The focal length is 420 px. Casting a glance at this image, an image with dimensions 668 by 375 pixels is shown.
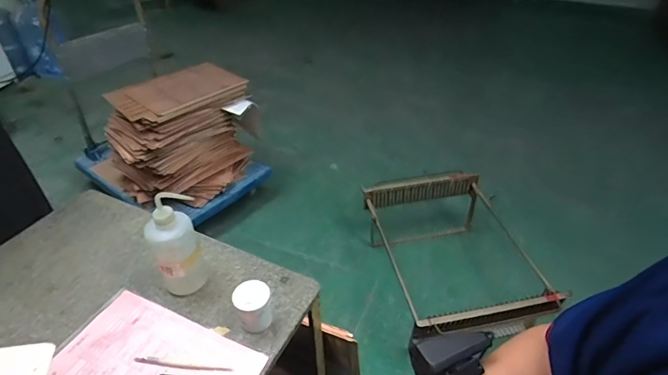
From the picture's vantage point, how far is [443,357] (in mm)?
356

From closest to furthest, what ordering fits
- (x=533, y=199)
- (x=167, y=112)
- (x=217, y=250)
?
1. (x=217, y=250)
2. (x=167, y=112)
3. (x=533, y=199)

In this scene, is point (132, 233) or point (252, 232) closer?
point (132, 233)

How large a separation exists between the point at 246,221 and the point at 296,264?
253 millimetres

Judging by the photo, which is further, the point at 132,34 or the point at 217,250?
the point at 132,34

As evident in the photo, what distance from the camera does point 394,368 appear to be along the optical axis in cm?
108.9

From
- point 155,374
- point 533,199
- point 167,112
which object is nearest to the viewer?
point 155,374

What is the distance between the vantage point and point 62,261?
786 millimetres

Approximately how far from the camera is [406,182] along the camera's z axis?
4.589ft

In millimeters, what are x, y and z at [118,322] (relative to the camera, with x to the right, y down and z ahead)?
(-351, 221, 680)

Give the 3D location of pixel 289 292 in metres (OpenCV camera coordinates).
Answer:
(-0.076, 0.181, 0.719)

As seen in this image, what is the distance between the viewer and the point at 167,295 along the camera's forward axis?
707mm

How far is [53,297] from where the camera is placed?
732 mm

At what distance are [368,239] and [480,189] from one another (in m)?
0.421

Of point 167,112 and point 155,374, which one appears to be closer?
point 155,374

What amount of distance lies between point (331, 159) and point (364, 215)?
1.304ft

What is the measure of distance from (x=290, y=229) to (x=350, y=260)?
0.857 feet

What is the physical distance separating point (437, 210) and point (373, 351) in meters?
0.557

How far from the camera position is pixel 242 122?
154.2cm

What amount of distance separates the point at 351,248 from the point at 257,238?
34.2 cm

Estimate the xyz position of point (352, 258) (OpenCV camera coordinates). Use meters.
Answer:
(0.064, 0.243, 1.429)

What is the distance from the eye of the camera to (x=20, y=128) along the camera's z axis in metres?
2.175

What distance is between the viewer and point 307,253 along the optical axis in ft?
4.762
